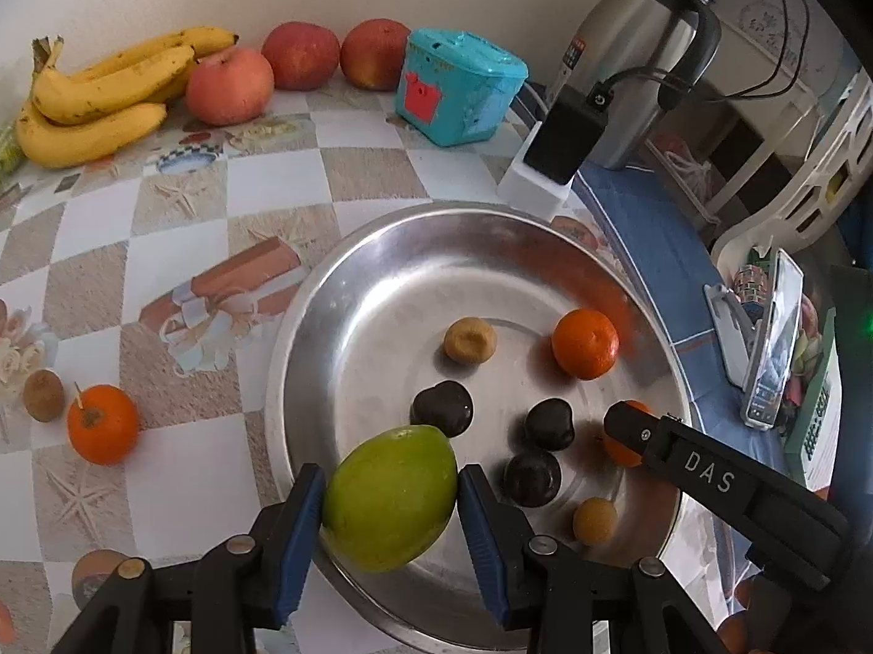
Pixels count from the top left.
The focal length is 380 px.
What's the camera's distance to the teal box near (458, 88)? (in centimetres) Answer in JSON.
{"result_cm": 21.1}
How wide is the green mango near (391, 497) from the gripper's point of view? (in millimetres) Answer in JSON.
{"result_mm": 40}
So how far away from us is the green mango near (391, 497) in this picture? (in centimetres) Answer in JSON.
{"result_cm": 10.3}
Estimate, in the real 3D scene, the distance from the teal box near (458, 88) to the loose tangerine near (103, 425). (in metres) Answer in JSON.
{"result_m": 0.295}
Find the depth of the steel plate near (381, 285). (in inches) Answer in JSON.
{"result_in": 7.6}
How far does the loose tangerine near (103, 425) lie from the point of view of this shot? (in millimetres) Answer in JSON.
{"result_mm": 126}
